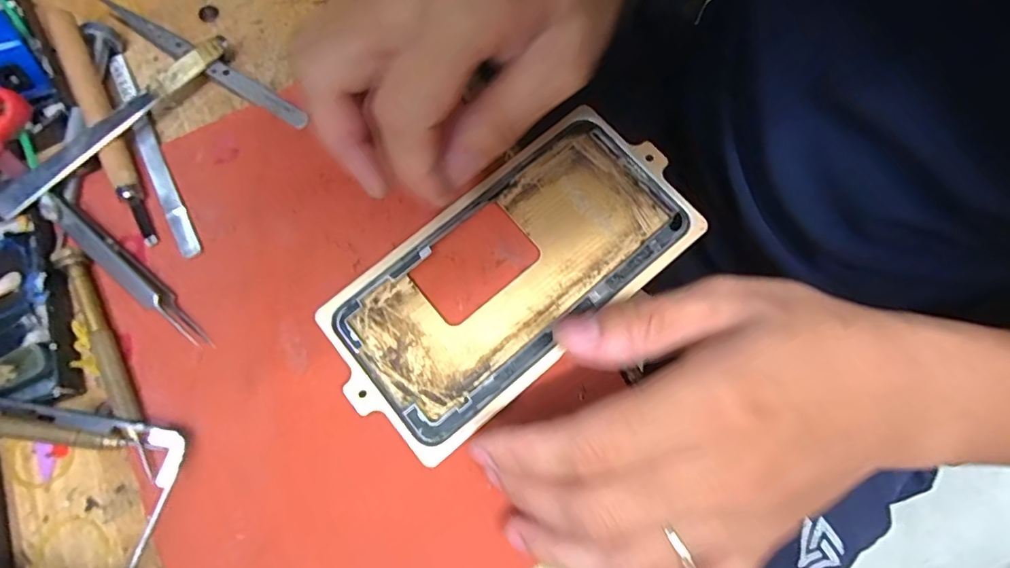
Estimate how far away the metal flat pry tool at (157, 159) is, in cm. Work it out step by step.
Edge pixels: (112, 57), (192, 256)
True size across the view ~ 10.6 cm
Apparent size = sqrt((192 - 112)**2 + (256 - 57)**2) = 214 px
Focal length ~ 500 px
Distance = focal length * true size / apparent size = 500 * 10.6 / 214 = 24.8 cm
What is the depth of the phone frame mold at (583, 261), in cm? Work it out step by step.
Edge pixels: (353, 408), (665, 157)
True size across the view ~ 18.2 cm
Apparent size = sqrt((665 - 353)**2 + (408 - 157)**2) = 400 px
Distance = focal length * true size / apparent size = 500 * 18.2 / 400 = 22.8 cm
